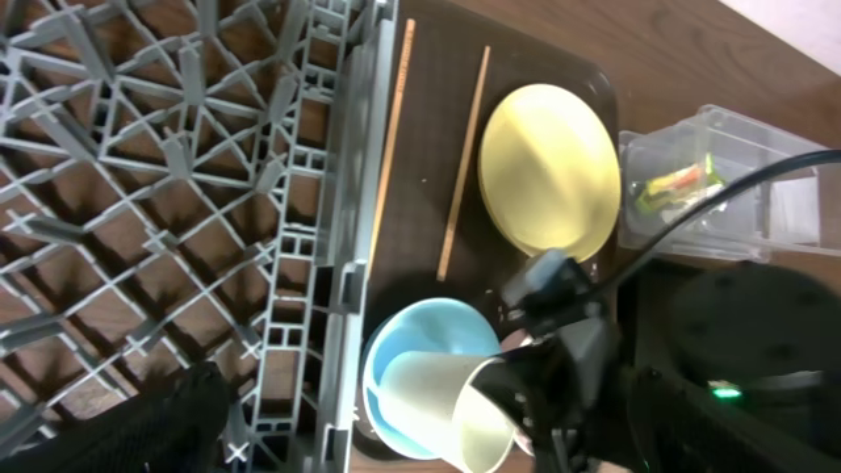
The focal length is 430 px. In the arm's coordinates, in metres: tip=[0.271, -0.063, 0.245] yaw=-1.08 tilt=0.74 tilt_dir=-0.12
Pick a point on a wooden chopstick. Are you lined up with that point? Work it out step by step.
Wooden chopstick: at (482, 67)
Going straight down, the gripper lands at: (268, 320)
Offset right in the picture ≈ 0.189 m
Offset up in the picture ≈ 0.241 m
Picture right, in the arm's axes = (cos(yaw), sin(yaw)) = (cos(-1.08), sin(-1.08)) = (0.471, -0.882)
Picture up, in the arm's axes = (-sin(yaw), cos(yaw)) = (0.882, 0.471)
Move = offset right × picture right + offset up × picture up = 0.189 × (0.471, -0.882) + 0.241 × (0.882, 0.471) = (0.302, -0.053) m
Target = tip + move = (0.271, -0.063) + (0.302, -0.053) = (0.573, -0.116) m
Distance to move = √(0.302² + (-0.053)²) = 0.307 m
Lined up (within 0.02 m)? 0.307 ≥ 0.02, so no
